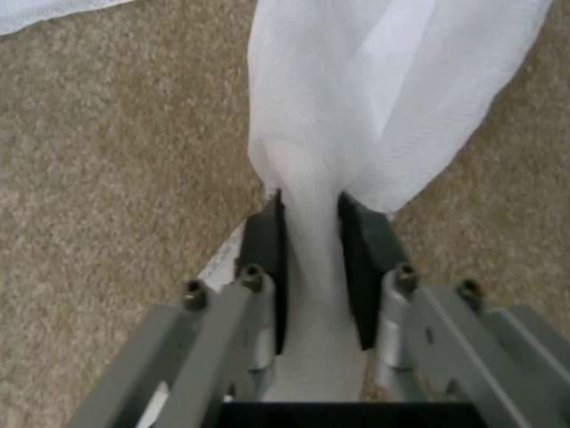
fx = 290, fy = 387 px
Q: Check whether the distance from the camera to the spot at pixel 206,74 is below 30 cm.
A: Yes.
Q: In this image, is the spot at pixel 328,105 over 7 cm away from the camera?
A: Yes.
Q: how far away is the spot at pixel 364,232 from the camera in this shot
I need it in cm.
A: 9.4 cm.
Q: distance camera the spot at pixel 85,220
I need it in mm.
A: 136 mm.
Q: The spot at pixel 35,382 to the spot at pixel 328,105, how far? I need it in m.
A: 0.158 m.
